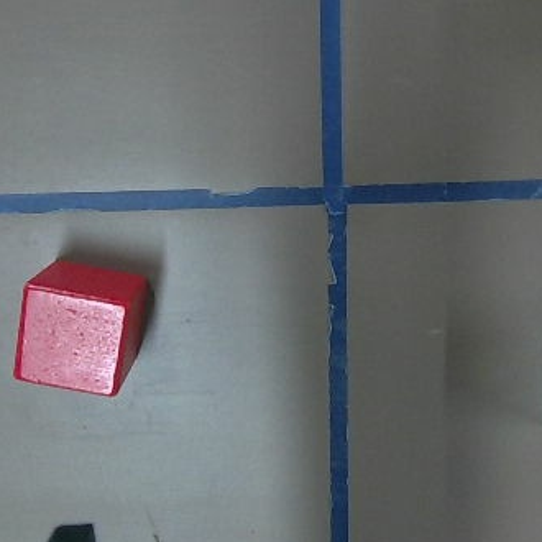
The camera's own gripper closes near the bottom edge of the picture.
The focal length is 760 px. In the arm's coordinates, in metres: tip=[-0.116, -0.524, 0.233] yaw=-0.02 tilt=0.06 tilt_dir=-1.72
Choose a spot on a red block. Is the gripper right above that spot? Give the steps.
Red block: at (82, 319)
Spot straight below the gripper: (294, 292)
Offset right in the image ≈ -0.099 m
Offset up in the image ≈ 0.001 m
Image right, in the arm's axes = (cos(yaw), sin(yaw)) = (cos(-0.02), sin(-0.02)) = (1.000, -0.020)
Image up, in the arm's axes = (-sin(yaw), cos(yaw)) = (0.020, 1.000)
Move = offset right × image right + offset up × image up = -0.099 × (1.000, -0.020) + 0.001 × (0.020, 1.000) = (-0.099, 0.003) m
New position = tip + move = (-0.116, -0.524) + (-0.099, 0.003) = (-0.215, -0.521) m
Distance to move = √((-0.099)² + 0.003²) = 0.099 m
Lined up (within 0.02 m)? 0.099 ≥ 0.02, so no
